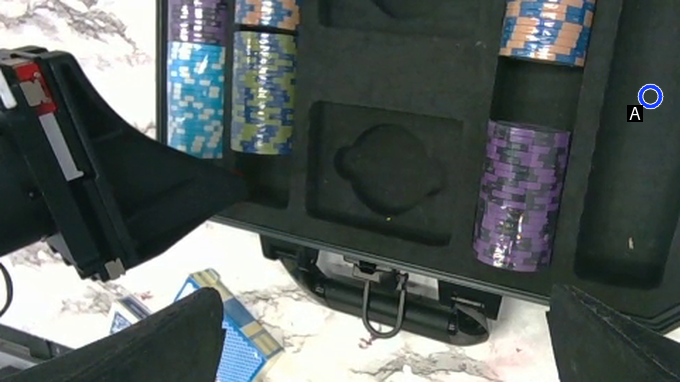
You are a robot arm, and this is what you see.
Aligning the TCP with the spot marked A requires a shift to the right.
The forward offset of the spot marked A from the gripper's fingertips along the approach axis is 133 mm.
